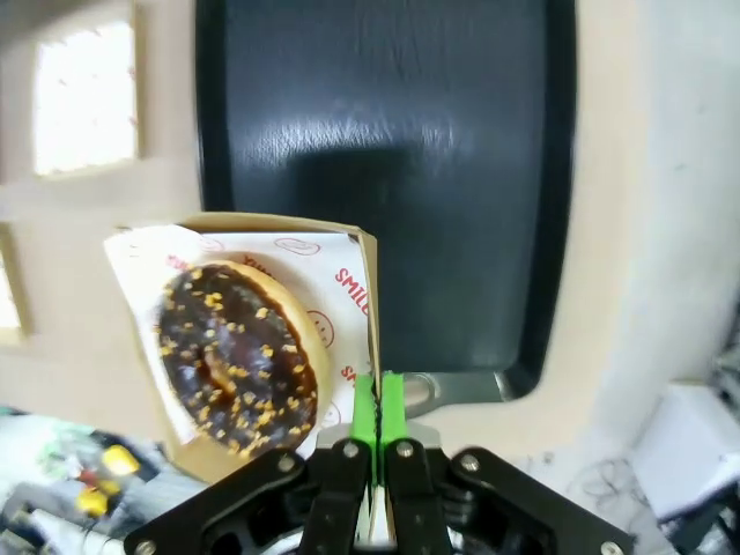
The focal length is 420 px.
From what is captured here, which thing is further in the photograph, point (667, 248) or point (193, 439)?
point (667, 248)

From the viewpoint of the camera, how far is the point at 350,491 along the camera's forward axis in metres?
0.085

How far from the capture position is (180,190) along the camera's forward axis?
1.071ft

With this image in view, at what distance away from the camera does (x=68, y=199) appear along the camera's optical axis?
0.329 meters

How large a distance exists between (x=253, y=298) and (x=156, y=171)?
10.16 inches

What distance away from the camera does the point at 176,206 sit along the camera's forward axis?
332 millimetres

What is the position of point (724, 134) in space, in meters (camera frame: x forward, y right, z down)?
(1.023, 1.213, -0.529)

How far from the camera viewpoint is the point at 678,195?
3.708 feet

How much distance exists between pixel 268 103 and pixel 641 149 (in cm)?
31.4

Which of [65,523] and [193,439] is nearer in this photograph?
[193,439]

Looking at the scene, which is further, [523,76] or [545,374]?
[545,374]

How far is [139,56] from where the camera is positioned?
0.913 feet

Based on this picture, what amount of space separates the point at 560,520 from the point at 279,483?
6.4 cm

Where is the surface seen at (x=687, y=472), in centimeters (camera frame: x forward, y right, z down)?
(118.0, 119.8, 71.3)

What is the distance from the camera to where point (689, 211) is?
1.150 m

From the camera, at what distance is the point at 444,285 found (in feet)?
1.145

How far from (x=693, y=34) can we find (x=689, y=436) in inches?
57.14
